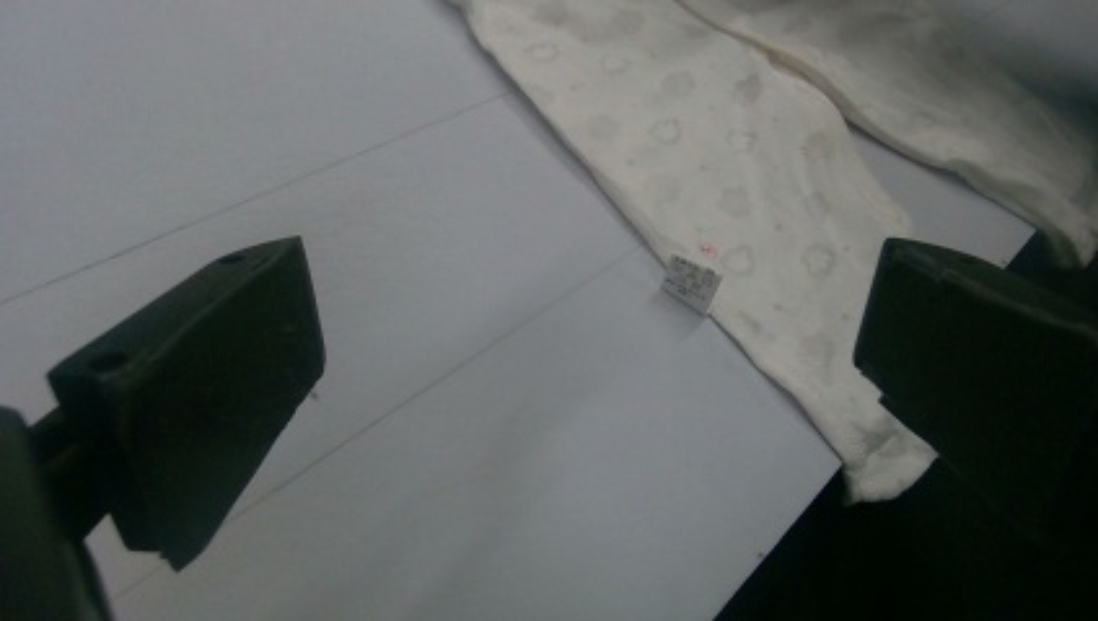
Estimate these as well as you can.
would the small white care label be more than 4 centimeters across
nope
